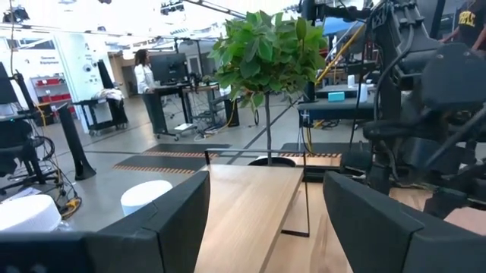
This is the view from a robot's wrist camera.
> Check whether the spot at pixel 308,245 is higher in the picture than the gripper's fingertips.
No.
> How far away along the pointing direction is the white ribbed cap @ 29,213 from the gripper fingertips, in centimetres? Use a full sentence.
The approach depth from the fingertips to the white ribbed cap @ 29,213 is about 3.3 cm.
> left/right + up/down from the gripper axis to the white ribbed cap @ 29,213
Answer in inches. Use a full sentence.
In the gripper's own frame, pointing the fingers straight at the white ribbed cap @ 29,213 calls for a shift of 5.8 in to the left and 1.7 in down.
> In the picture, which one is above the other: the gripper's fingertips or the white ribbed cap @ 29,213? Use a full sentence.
The gripper's fingertips appear above the white ribbed cap @ 29,213 in the picture.
